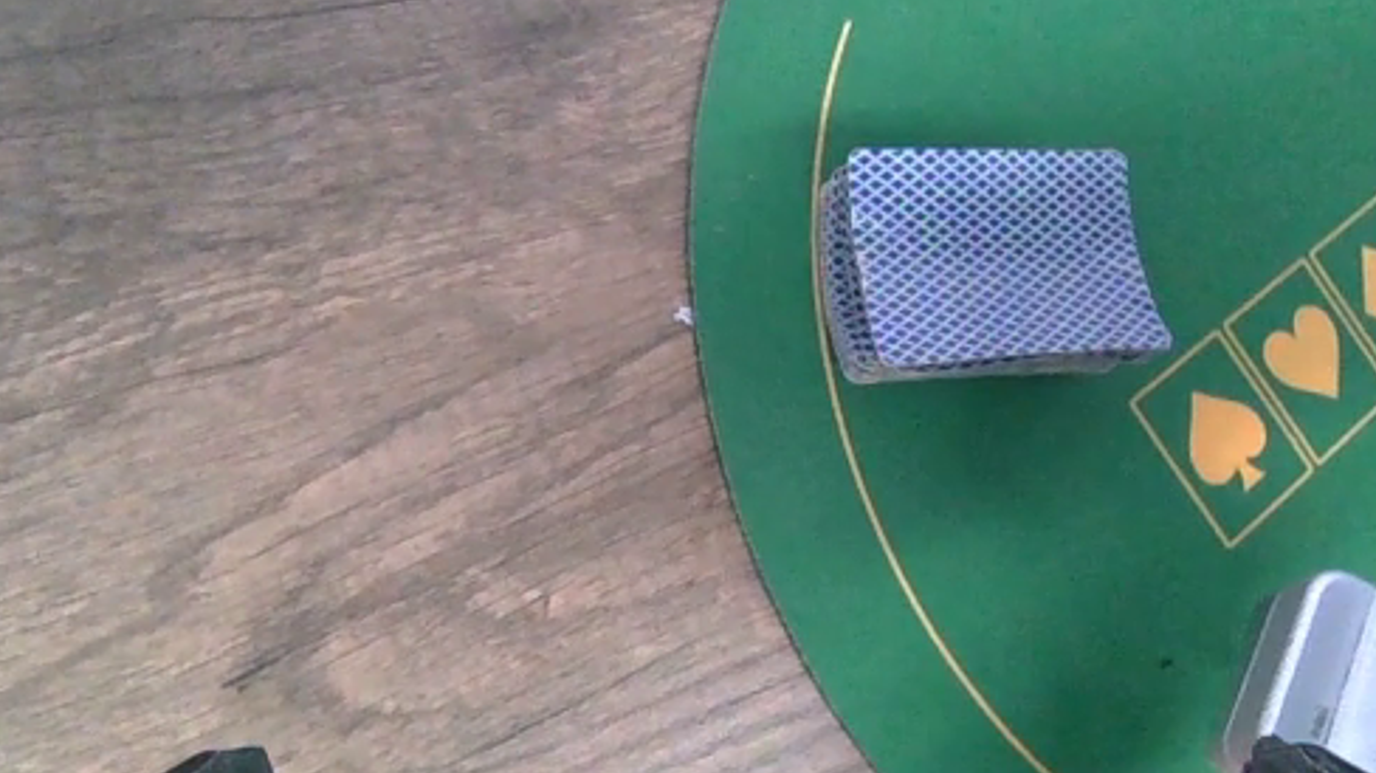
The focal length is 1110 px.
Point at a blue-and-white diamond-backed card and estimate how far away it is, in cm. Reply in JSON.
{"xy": [971, 260], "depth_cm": 30.1}
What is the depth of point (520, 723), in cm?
28.0
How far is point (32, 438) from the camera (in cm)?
26.2
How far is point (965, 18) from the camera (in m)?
0.347
